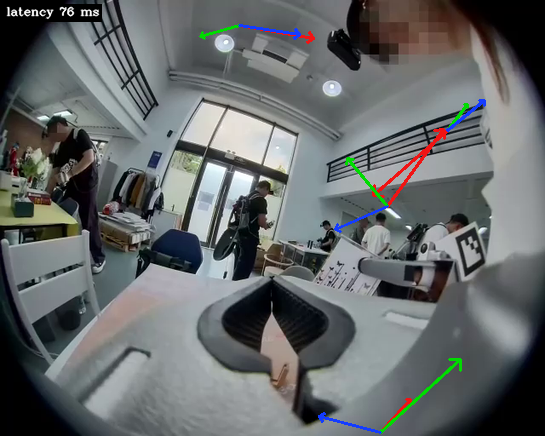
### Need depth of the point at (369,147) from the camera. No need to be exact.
About 2.8 m.

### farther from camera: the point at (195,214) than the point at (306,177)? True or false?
False.

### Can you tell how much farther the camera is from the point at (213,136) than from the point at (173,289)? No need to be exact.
About 2.9 m.

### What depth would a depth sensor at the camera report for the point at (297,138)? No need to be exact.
About 4.0 m.

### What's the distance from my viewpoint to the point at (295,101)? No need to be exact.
About 3.4 m.

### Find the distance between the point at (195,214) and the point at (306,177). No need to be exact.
About 3.5 m.

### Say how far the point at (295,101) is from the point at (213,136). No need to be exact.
About 2.9 m.

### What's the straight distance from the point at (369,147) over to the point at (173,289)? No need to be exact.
About 4.4 m.

